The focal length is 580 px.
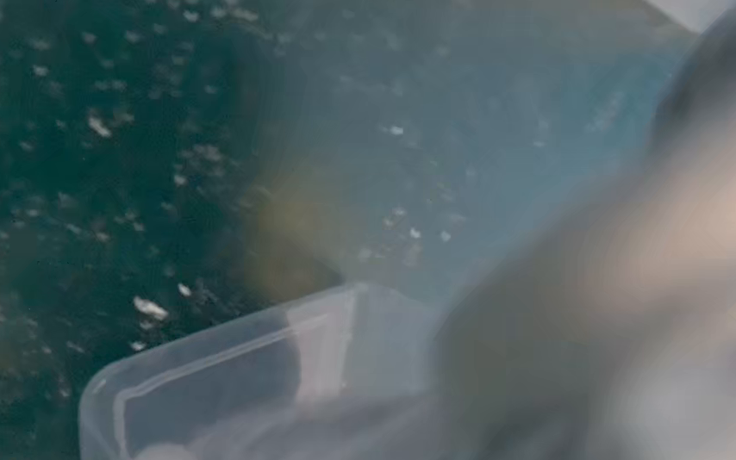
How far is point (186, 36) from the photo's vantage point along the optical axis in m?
0.085

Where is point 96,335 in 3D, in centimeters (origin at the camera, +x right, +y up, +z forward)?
(-4.5, -1.6, 8.7)

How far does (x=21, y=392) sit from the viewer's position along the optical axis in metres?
0.079

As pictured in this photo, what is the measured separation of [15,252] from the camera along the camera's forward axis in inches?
2.86

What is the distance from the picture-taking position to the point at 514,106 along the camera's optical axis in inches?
6.50

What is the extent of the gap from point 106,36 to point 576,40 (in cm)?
13.2

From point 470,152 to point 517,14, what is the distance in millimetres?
29

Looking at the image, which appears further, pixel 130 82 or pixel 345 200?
pixel 345 200

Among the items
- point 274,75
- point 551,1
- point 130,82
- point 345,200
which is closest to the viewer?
point 130,82

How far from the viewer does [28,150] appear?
71mm

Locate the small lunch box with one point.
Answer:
[119,442]

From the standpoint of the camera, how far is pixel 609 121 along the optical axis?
212mm

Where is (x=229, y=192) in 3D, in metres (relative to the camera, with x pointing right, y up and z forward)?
(-0.025, 0.006, 0.101)

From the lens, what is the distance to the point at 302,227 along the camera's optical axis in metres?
0.119

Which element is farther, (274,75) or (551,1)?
(551,1)

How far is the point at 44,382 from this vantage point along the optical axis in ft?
0.269

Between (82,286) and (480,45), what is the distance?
10.0 cm

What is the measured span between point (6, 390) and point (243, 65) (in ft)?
0.203
